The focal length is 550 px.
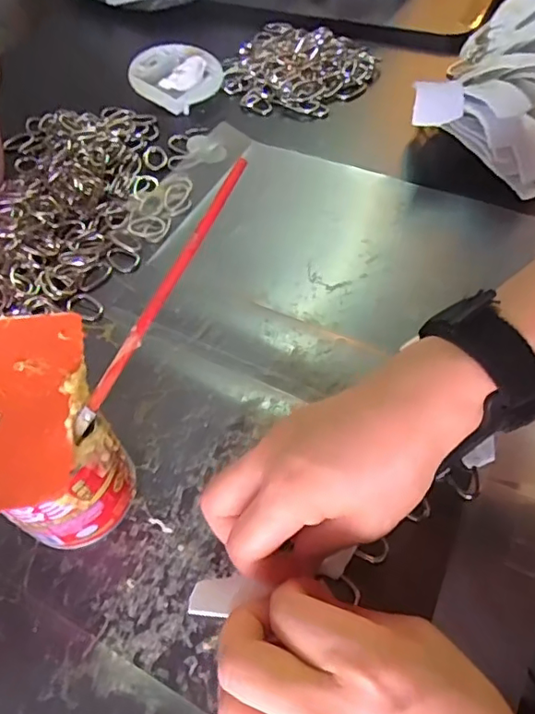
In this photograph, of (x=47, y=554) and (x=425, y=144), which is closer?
(x=47, y=554)

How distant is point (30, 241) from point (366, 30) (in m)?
0.414

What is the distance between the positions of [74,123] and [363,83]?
0.277m

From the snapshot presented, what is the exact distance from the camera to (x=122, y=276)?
0.413m

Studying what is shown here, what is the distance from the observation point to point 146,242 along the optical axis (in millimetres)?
428

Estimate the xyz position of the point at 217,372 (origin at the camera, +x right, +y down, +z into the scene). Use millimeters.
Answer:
(-32, 10, 353)

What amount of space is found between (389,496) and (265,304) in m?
0.190

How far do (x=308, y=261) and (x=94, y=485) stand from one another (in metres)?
0.222

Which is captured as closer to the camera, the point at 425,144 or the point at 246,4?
the point at 425,144

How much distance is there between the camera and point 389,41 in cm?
57.8

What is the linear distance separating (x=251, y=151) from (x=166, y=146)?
0.077m

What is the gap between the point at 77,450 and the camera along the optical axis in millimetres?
247

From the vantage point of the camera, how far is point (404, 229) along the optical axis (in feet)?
1.380

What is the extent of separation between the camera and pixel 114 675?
25.9 cm

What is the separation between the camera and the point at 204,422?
332 mm

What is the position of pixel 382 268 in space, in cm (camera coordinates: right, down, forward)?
(8.2, -6.3, 39.6)

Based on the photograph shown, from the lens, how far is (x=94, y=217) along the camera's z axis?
441mm

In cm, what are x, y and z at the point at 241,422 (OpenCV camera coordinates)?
(-1.6, 3.9, 32.8)

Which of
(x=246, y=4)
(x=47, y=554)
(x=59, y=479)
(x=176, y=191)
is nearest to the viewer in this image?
(x=59, y=479)

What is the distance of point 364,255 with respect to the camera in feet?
1.330

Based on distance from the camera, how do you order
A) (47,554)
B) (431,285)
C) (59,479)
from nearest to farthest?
1. (59,479)
2. (47,554)
3. (431,285)

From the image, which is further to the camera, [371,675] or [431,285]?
[431,285]

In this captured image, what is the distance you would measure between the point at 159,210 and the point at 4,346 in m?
0.204
